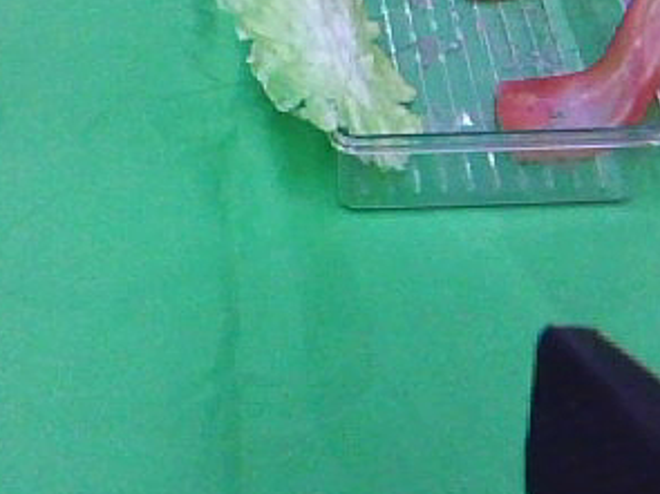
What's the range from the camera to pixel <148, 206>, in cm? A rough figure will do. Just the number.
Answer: 45
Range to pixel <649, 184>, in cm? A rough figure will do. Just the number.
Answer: 47
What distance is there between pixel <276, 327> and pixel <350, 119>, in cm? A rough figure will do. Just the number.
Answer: 8
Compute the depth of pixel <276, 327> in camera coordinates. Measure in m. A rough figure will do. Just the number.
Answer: 0.42
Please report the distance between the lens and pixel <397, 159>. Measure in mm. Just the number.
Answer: 428
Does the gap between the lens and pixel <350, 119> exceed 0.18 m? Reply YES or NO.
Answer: YES
